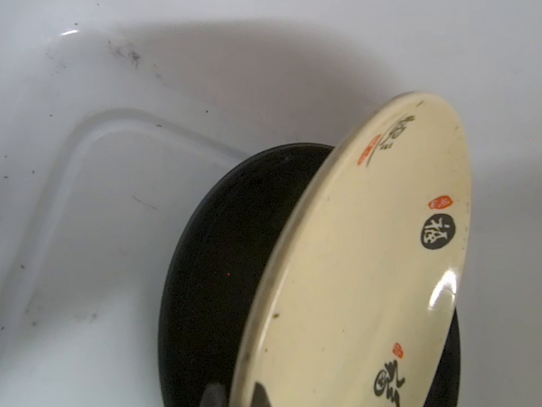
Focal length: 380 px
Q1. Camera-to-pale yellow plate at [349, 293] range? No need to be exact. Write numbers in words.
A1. six inches

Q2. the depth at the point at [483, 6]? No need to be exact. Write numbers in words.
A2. five inches

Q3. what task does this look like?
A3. Picking up or placing a dish

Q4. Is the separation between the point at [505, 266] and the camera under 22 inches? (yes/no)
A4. yes

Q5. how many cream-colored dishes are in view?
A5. There is one cream-colored dish.

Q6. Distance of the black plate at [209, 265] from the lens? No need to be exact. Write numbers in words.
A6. five inches

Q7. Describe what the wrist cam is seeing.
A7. A cream-colored dish with black and red character designs is tilted up on its edge over a round, dark dish or pan. Both are against a smooth white surface that looks like a basin or tub, with some dark specks and smudges on it.

